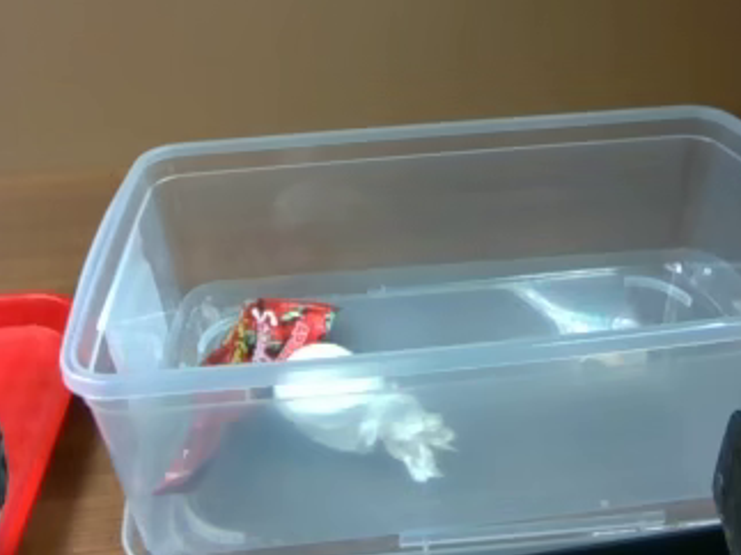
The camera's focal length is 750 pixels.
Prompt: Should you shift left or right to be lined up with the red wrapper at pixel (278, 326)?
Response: left

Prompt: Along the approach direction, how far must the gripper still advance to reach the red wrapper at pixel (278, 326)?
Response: 24.7 centimetres

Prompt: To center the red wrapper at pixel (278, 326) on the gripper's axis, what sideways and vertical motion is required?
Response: left by 4.4 centimetres and down by 16.3 centimetres

